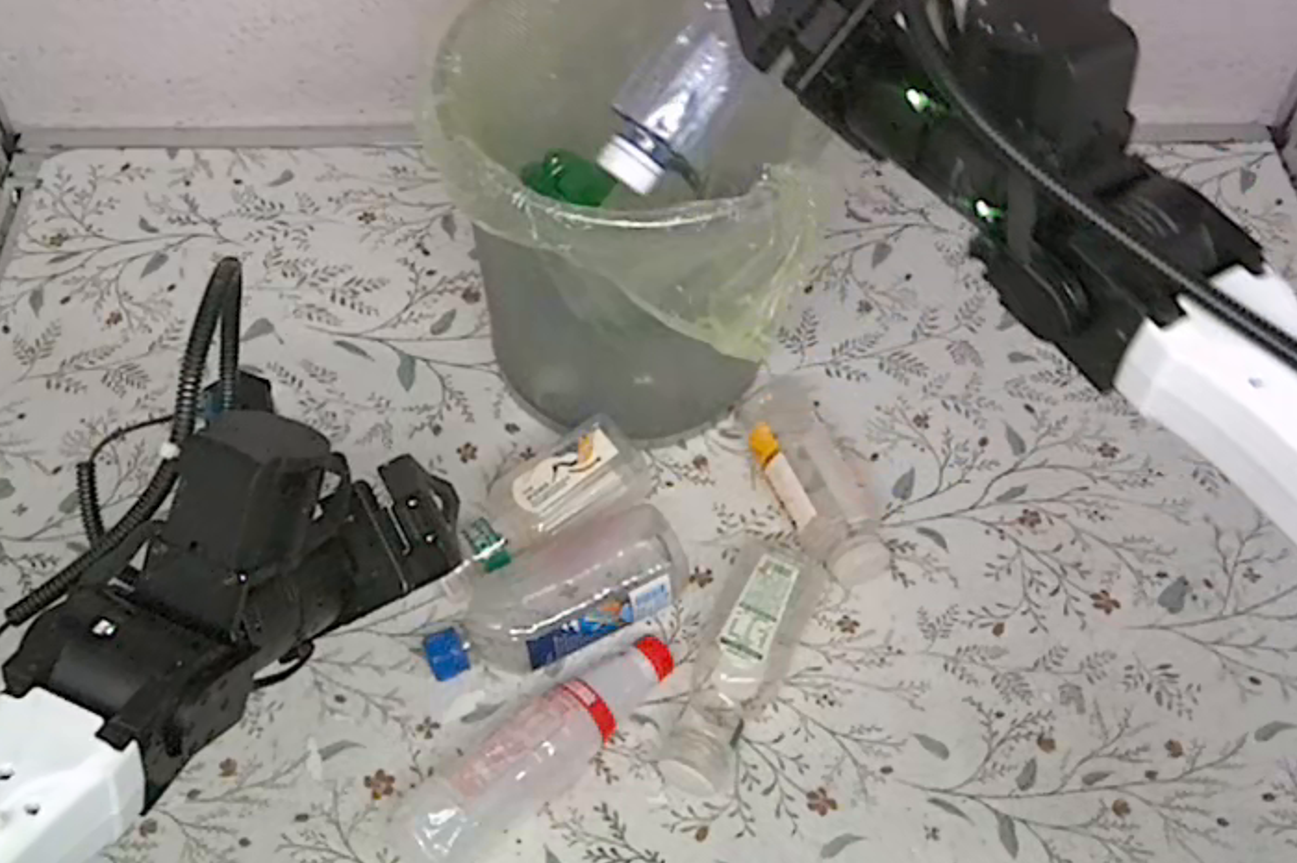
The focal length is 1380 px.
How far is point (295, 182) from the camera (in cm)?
121.3
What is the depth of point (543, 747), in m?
0.83
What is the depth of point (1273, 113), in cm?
127.1
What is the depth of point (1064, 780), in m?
0.88
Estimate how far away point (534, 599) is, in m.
0.95
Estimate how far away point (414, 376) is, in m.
1.07
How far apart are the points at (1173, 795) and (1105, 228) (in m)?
0.52
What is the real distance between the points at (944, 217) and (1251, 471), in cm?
68.1
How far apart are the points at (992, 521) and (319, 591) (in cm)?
52.6
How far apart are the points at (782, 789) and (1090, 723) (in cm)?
20.8
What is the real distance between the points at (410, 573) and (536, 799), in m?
0.21
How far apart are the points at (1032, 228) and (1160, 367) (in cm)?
7.4
